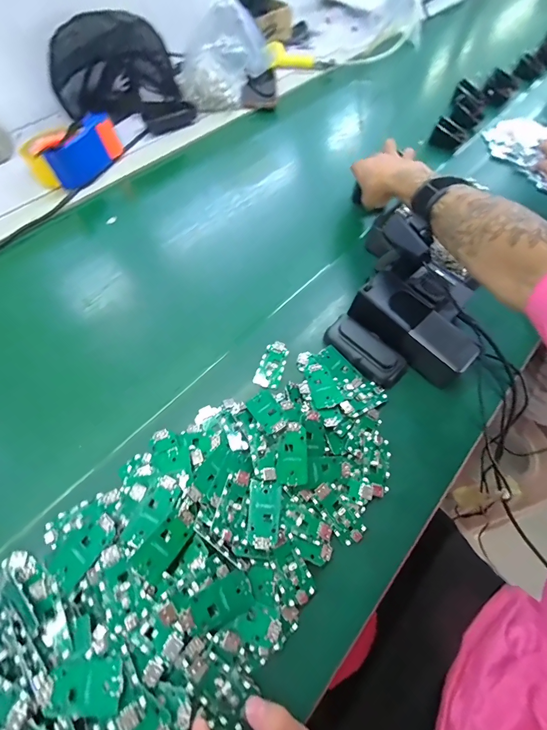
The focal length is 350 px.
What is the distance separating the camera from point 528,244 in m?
0.312

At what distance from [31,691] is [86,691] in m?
0.042

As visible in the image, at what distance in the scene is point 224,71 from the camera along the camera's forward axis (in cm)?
71.3

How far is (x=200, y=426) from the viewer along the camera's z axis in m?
0.398

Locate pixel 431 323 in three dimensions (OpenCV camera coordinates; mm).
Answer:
(196, -51, 437)

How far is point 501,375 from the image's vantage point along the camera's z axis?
0.464m

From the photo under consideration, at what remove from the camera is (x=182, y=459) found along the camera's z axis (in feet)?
1.192

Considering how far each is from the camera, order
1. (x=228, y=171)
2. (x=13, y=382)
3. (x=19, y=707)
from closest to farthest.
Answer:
(x=19, y=707) → (x=13, y=382) → (x=228, y=171)

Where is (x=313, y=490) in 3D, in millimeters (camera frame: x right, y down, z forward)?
(41, 131, 369)

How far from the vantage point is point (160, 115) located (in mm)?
702

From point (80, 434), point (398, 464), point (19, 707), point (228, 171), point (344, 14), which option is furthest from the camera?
point (344, 14)

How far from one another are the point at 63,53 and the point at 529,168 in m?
0.899

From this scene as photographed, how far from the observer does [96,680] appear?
0.889ft

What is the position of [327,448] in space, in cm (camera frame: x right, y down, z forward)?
(5.9, 9.2, 38.8)

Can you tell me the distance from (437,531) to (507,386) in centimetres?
25.6

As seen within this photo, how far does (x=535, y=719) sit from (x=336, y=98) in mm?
1219

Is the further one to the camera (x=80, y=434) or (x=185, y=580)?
(x=80, y=434)

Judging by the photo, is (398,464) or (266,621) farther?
(398,464)

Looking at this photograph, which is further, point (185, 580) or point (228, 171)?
point (228, 171)

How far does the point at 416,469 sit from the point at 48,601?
0.374m

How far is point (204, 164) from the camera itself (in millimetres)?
872

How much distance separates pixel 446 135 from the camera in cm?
71.7

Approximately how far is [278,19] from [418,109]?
1.671ft
